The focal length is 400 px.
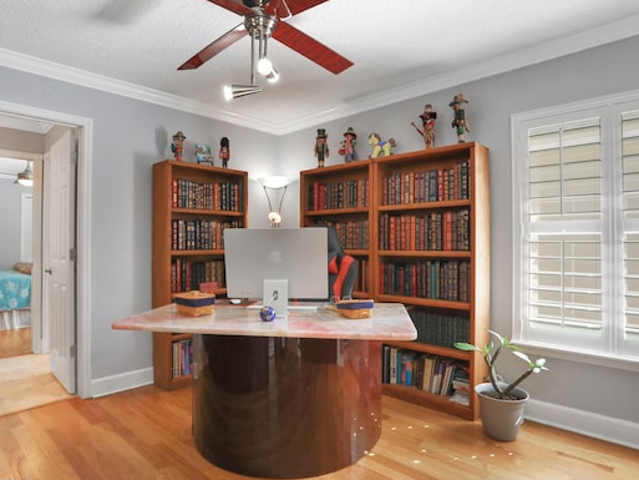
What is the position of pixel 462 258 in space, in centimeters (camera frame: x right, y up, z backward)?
(112, -15, -318)

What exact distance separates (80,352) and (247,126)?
2741 mm

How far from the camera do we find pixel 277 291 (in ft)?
7.03

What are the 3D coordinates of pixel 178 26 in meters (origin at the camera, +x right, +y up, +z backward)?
(-0.88, 1.33, -2.50)

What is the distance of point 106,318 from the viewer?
3.31 m

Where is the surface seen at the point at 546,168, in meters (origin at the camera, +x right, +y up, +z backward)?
(1.58, 0.50, -2.87)

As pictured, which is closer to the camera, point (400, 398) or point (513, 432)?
point (513, 432)

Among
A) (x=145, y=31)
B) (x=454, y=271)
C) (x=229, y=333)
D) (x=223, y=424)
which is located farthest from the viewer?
(x=454, y=271)

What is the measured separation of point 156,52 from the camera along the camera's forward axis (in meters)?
2.85

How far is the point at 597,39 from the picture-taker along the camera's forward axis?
263cm

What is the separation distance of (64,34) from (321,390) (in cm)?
275

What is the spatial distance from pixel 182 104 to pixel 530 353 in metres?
3.63

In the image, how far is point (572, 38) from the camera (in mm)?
2705

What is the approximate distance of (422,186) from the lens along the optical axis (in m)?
3.24

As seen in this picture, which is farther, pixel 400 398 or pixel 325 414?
pixel 400 398

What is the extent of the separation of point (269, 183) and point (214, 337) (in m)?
2.36

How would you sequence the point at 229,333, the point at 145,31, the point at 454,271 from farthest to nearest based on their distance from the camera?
the point at 454,271, the point at 145,31, the point at 229,333

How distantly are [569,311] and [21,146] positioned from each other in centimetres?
511

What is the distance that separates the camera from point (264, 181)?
13.7ft

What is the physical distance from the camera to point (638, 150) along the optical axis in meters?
2.54

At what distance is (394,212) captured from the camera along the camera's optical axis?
358cm

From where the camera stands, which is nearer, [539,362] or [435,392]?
[539,362]

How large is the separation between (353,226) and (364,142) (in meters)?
0.86
